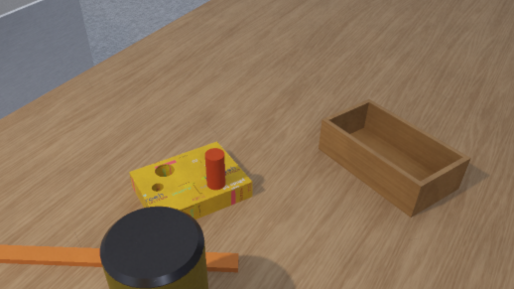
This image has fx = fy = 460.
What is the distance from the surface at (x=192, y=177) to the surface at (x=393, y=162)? About 23.5 cm.
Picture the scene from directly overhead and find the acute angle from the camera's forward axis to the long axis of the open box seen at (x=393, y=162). About 37°.
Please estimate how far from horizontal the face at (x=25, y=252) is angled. About 0°.
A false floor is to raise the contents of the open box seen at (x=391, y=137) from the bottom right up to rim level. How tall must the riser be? About 3.8 cm.
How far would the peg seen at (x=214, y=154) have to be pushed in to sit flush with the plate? About 4.1 cm.
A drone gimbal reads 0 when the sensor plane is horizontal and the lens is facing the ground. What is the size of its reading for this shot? About 52°.
